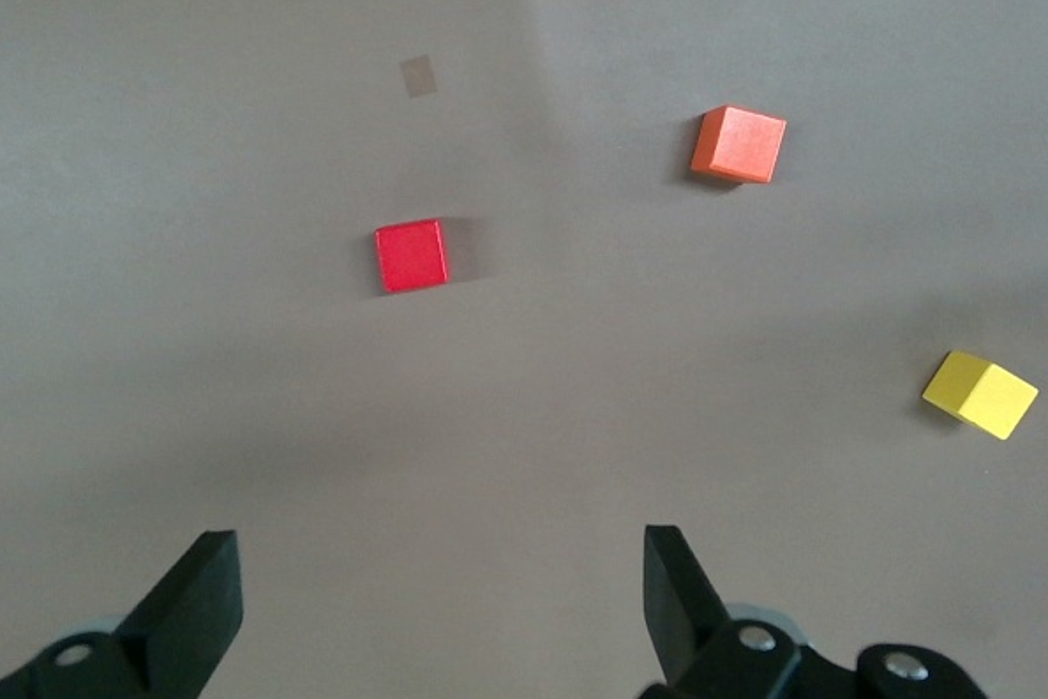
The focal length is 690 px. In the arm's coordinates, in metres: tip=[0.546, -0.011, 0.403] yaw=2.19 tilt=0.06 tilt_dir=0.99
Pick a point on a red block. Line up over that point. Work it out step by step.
Red block: at (410, 248)
Spot straight below the gripper: (465, 286)
Gap right in the image ≈ -0.041 m
Gap up in the image ≈ 0.038 m
Image right, in the arm's axes = (cos(yaw), sin(yaw)) = (cos(2.19), sin(2.19)) = (-0.580, 0.814)
Image up, in the arm's axes = (-sin(yaw), cos(yaw)) = (-0.814, -0.580)
Move = gap right × image right + gap up × image up = -0.041 × (-0.580, 0.814) + 0.038 × (-0.814, -0.580) = (-0.007, -0.055) m
Goal = tip + move = (0.546, -0.011) + (-0.007, -0.055) = (0.539, -0.066) m
Distance to move = √((-0.007)² + (-0.055)²) = 0.055 m
Lined up to begin with (within 0.02 m)? 0.055 ≥ 0.02, so no
